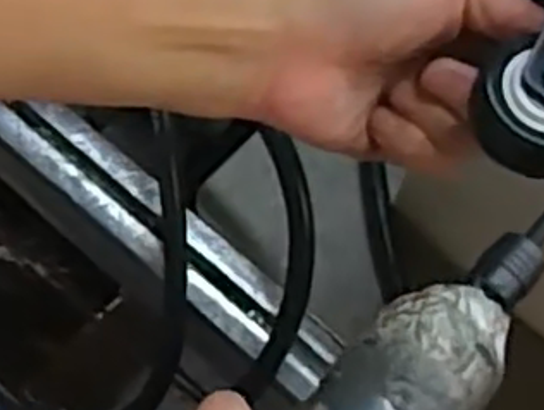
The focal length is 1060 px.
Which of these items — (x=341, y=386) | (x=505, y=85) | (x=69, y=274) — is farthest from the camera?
(x=69, y=274)

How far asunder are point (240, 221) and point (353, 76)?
0.227 meters

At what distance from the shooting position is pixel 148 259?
597 millimetres

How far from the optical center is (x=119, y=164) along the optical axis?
1.995 feet

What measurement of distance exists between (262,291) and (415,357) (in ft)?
0.864

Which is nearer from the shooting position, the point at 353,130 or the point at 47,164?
the point at 353,130

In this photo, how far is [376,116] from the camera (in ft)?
1.294

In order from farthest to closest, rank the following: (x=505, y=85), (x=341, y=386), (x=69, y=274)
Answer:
1. (x=69, y=274)
2. (x=505, y=85)
3. (x=341, y=386)

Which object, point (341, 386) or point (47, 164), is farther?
point (47, 164)

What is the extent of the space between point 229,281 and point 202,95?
23.1 centimetres

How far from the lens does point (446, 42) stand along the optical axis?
1.256 feet

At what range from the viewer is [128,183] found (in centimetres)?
60.4

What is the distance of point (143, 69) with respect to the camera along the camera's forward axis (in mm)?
359

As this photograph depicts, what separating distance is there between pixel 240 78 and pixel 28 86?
0.073m

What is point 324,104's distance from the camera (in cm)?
37.5

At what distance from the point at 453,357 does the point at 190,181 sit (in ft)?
1.001

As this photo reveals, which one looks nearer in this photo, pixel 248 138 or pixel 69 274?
pixel 248 138

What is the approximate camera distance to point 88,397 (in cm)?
93.8

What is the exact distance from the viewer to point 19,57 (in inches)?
13.42

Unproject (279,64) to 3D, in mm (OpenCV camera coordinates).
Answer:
(3, -49, 368)

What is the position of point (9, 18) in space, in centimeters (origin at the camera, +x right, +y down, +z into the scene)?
(-8.5, -6.0, 33.7)

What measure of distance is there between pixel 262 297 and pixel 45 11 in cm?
27.1

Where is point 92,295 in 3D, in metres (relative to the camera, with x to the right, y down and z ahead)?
(-0.154, 0.077, 0.907)
